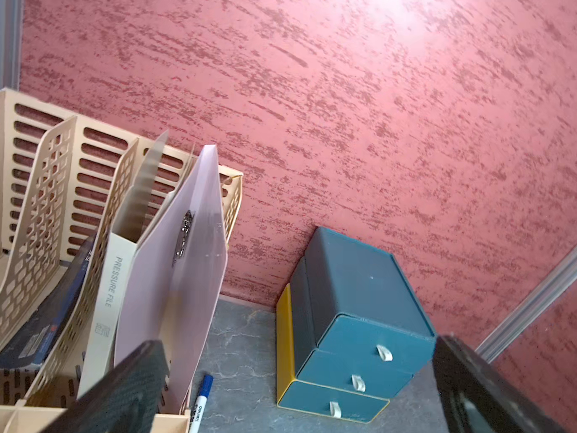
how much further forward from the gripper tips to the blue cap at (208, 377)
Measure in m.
0.213 m
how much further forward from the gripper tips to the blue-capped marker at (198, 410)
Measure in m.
0.166 m
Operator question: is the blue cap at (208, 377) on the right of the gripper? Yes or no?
no
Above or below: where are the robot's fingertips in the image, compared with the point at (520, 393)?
above
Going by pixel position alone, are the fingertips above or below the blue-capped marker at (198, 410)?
above
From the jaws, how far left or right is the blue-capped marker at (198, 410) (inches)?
left by 5.7 in
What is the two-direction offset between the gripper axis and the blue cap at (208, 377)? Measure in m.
left by 0.144 m / down by 0.363 m
